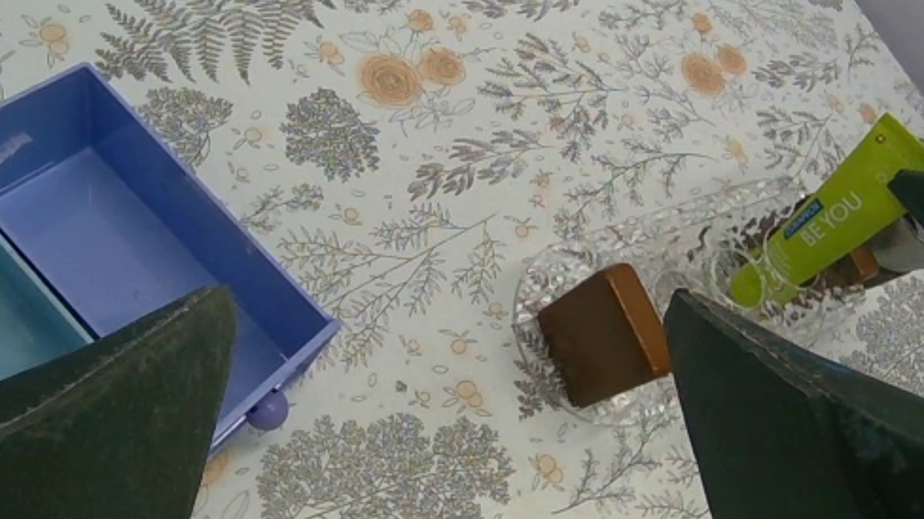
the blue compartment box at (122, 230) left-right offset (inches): left by 7
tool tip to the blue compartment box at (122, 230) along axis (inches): 6
